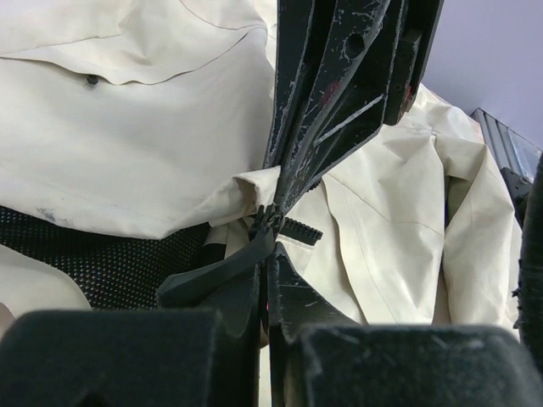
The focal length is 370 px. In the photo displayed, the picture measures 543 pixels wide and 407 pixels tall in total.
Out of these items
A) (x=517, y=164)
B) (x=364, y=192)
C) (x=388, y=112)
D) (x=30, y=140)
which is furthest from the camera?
(x=517, y=164)

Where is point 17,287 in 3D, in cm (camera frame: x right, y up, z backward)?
(-12.5, -4.2, -17.8)

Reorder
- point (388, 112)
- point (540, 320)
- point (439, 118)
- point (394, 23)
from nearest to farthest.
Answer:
point (540, 320)
point (394, 23)
point (388, 112)
point (439, 118)

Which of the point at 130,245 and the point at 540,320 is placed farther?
the point at 130,245

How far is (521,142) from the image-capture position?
70.9 cm

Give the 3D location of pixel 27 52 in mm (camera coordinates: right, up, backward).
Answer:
(-188, 116, -276)

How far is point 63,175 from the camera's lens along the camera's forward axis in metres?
0.213

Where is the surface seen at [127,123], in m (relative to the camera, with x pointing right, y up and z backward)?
(-0.106, 0.059, -0.267)

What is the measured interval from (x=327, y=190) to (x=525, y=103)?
60.9 cm

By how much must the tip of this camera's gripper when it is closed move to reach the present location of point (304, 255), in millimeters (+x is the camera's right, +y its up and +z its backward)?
(25, -18, -117)

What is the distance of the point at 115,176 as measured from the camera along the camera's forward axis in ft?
0.741

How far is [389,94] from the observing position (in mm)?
186

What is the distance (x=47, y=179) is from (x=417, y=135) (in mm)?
348

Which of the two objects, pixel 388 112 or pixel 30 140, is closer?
pixel 388 112

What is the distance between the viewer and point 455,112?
0.485 m

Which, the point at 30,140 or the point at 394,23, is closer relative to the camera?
the point at 394,23

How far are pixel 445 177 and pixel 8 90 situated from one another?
0.379 m

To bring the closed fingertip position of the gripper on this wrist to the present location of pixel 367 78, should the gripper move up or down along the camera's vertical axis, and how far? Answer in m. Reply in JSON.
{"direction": "up", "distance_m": 0.081}

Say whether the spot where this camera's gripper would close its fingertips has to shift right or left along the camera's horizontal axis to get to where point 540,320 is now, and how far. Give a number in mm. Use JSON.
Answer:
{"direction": "right", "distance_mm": 65}

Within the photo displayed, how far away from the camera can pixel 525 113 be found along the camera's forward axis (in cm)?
71.2

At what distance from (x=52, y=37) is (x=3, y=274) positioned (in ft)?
0.708

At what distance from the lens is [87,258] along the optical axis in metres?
0.200

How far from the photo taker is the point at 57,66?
0.281 metres

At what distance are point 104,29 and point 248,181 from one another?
11.20 inches

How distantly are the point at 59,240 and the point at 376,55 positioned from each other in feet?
0.616

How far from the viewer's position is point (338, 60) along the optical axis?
149mm

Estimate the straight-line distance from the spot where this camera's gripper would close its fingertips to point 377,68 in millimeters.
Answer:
101
